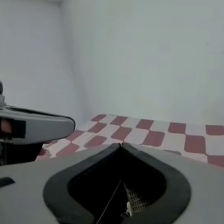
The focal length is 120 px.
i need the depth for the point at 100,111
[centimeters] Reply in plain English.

The point at 100,111 lies at roughly 153.9 centimeters from the camera.

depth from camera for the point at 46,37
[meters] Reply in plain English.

The camera sees the point at 46,37 at a depth of 1.167 meters.

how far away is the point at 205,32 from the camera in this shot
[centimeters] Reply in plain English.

The z-distance from the camera to the point at 205,32 is 58.8 centimeters.

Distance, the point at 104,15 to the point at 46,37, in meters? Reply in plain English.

The vector from the point at 104,15 to the point at 46,37 has a length of 0.762 meters.

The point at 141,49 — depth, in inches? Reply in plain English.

Relative to the camera, the point at 141,49 sits at a depth of 35.8 inches.

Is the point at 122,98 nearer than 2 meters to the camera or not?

Yes

